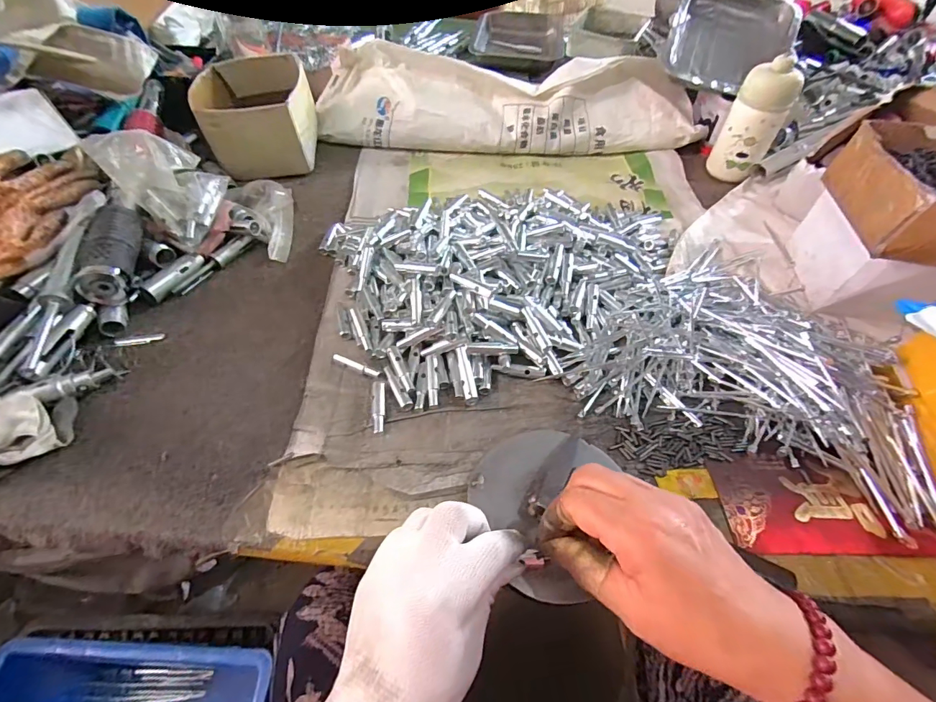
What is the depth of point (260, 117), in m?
0.571
